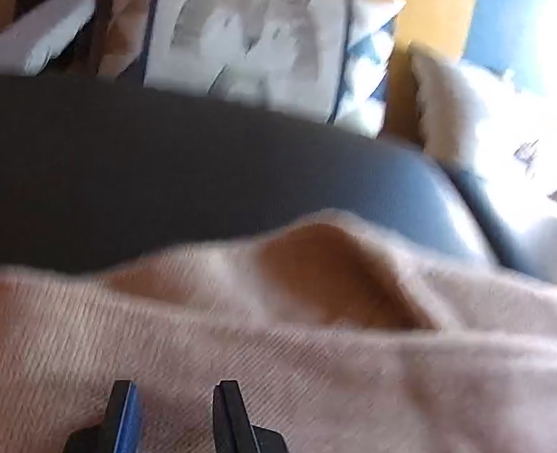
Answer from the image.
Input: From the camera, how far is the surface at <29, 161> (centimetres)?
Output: 20.7 centimetres
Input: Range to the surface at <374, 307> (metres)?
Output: 0.169 metres
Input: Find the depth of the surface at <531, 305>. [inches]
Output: 8.1 inches
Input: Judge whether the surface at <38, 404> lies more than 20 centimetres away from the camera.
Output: no
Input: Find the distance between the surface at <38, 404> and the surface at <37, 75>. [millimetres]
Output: 286 millimetres
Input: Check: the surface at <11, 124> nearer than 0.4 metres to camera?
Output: yes
